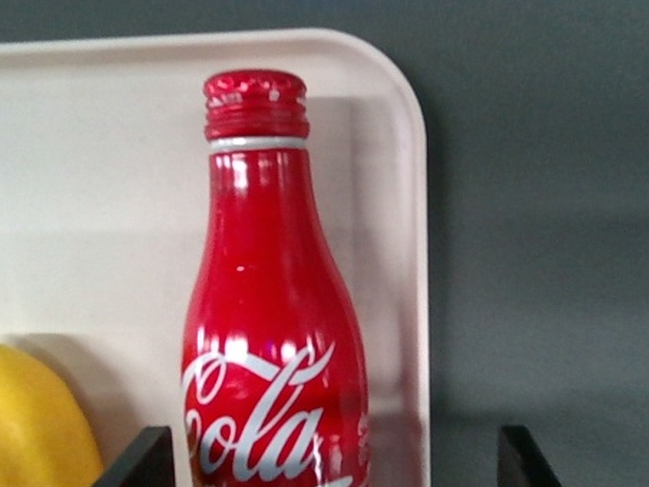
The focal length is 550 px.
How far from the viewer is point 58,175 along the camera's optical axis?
198mm

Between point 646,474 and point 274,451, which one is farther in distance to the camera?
point 646,474

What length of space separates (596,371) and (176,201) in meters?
0.15

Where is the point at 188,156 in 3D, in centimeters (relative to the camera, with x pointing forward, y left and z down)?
(19.1, 4.6, -2.9)

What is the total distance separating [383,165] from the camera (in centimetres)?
18.1

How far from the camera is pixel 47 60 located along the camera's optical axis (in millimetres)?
193

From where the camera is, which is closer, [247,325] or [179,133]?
[247,325]

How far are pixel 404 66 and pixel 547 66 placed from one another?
0.05m

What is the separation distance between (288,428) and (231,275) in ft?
0.13

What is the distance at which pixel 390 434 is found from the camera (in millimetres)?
187

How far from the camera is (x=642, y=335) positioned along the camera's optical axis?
0.18 metres

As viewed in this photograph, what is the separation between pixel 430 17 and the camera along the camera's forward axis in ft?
0.58

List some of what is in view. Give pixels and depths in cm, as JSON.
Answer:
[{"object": "bottle", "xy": [275, 391], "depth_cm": 13.7}, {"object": "tray", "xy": [72, 162], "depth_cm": 19.7}]

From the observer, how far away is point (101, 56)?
0.19 metres

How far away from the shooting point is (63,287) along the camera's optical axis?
200 mm

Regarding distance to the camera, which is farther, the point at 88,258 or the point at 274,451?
the point at 88,258

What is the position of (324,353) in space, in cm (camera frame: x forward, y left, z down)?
(14.0, 0.0, 2.8)

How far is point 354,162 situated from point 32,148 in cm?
11.2
